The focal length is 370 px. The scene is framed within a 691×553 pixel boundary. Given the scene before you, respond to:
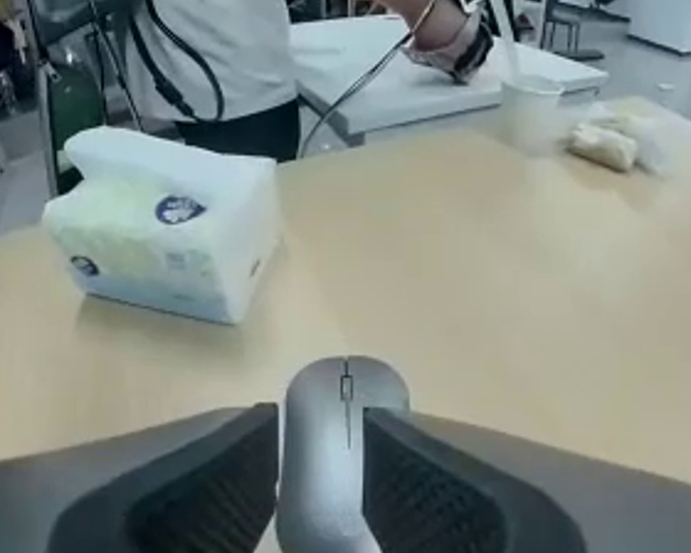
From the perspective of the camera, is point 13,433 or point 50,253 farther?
point 50,253

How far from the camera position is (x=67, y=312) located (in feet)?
0.823

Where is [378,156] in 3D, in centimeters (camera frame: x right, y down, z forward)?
(3.8, -13.4, 40.3)

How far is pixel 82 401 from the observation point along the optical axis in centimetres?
20.3

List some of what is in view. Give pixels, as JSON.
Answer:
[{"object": "mouse", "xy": [329, 492]}]

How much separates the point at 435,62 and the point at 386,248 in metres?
0.376

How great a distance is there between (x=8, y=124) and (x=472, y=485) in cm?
331.1

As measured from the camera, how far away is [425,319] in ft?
0.818

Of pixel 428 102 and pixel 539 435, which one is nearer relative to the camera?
pixel 539 435

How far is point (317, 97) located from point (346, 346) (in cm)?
43.8

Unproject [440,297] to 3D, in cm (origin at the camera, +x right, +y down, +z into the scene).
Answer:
(6.7, 1.5, 26.1)

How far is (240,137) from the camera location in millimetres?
580

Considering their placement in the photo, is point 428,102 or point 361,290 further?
point 428,102

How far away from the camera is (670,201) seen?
0.330 metres

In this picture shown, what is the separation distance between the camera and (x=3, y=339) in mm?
229

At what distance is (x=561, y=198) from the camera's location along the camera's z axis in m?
0.338

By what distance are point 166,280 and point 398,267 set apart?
165 mm

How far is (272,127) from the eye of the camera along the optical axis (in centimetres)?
60.0
